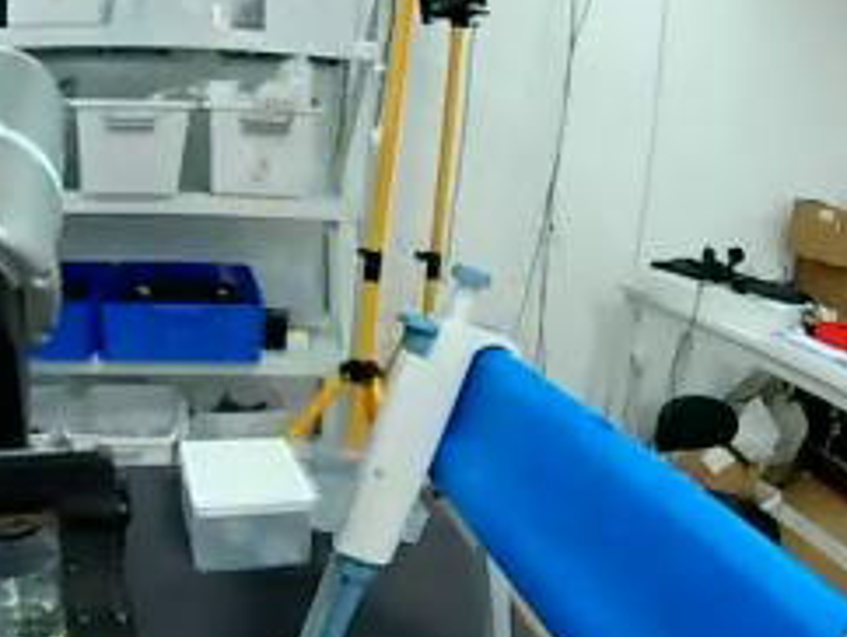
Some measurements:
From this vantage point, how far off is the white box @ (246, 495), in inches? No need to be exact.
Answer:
About 24 in
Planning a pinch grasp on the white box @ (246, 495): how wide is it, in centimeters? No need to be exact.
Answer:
About 10 cm
